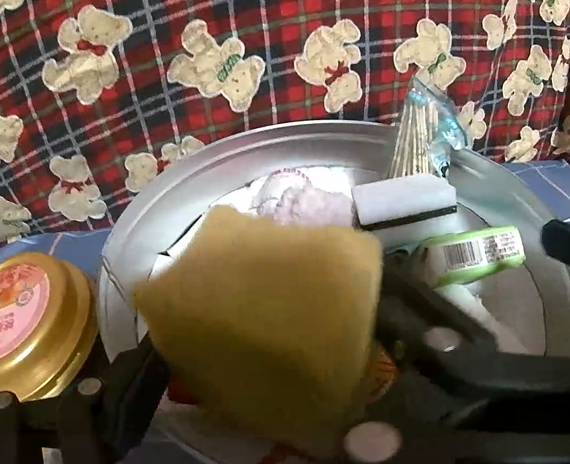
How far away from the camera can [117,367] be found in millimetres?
78

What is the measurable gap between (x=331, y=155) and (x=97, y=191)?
210 mm

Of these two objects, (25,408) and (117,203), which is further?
(117,203)

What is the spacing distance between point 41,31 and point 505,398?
0.292m

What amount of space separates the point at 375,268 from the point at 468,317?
0.086ft

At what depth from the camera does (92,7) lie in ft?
0.527

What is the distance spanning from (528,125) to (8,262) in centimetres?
53.3

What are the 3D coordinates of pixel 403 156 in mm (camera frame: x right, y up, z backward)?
(89, 57, -236)

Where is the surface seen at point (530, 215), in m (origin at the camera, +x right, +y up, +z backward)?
(0.167, 0.011, -0.182)

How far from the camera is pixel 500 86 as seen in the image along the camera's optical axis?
0.933 ft

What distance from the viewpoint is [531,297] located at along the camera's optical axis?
0.155 meters

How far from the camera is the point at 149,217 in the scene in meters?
0.193

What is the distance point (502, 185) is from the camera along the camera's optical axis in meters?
0.209

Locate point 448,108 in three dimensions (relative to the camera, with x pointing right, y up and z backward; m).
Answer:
(0.124, 0.094, -0.221)

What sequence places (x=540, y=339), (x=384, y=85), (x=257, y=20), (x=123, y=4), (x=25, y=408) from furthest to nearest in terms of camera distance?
(x=384, y=85) > (x=257, y=20) > (x=123, y=4) > (x=540, y=339) > (x=25, y=408)

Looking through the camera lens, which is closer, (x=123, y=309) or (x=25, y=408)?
(x=25, y=408)

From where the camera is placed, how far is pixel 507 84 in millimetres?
283

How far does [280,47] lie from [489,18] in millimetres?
203

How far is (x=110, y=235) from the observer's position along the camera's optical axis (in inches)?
6.30

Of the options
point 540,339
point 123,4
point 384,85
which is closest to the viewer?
point 540,339

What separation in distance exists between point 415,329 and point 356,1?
25.1 centimetres

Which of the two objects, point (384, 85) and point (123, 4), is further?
point (384, 85)

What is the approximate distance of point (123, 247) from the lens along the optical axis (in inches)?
6.40
